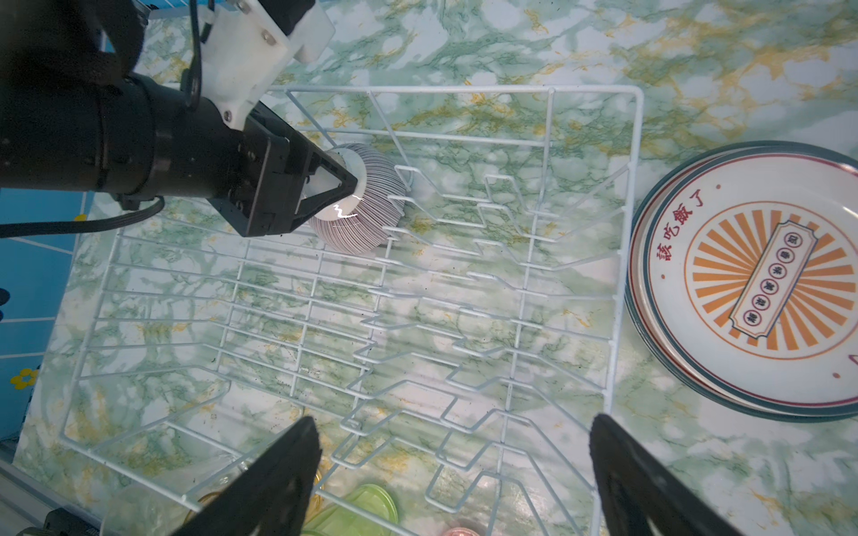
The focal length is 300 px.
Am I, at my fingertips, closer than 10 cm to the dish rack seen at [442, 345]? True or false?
false
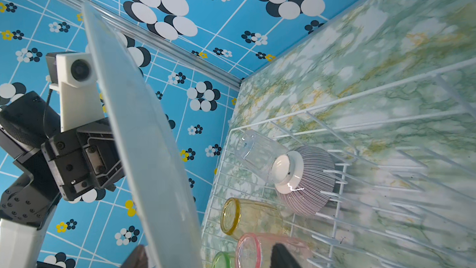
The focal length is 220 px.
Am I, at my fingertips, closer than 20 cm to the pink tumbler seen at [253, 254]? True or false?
false
